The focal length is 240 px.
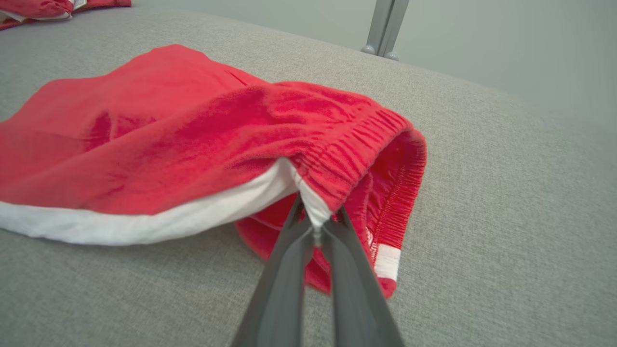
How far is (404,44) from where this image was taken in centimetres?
60.8

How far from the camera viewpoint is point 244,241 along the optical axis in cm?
14.9

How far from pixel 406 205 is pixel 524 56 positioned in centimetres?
63.4

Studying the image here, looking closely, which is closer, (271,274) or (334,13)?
(271,274)

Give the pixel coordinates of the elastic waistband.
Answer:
(380, 140)

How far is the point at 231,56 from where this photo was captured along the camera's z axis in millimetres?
280

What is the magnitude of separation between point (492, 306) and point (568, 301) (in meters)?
0.056

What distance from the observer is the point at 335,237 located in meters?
0.075

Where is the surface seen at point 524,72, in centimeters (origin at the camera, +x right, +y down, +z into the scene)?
(51.0, -23.9, 53.9)

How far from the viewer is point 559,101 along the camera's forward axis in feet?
1.793

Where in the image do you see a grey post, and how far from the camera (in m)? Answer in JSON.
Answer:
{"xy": [385, 27], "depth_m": 0.600}

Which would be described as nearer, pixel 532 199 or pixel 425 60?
pixel 532 199

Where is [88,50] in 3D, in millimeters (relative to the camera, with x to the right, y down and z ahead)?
(-262, -147, 269)

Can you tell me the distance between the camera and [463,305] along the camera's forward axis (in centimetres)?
13.8

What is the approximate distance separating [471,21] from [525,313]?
0.618 meters

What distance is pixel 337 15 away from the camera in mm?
618

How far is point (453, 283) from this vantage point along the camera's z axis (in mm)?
145

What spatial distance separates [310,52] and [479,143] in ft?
0.743

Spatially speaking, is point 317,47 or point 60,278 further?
point 317,47
